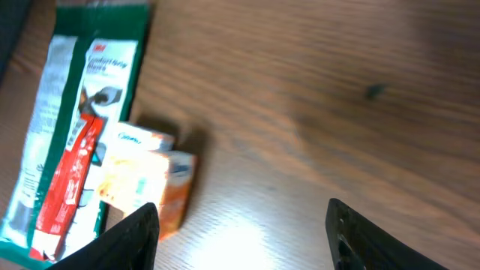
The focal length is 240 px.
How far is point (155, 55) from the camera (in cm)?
25.2
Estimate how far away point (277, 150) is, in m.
0.205
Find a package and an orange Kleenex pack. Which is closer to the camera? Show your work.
Package: at (94, 58), depth ≈ 26.5 cm
Orange Kleenex pack: at (147, 169), depth ≈ 18.1 cm
Comparison: 18.1 < 26.5
Closer to the camera: orange Kleenex pack
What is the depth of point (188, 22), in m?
0.245
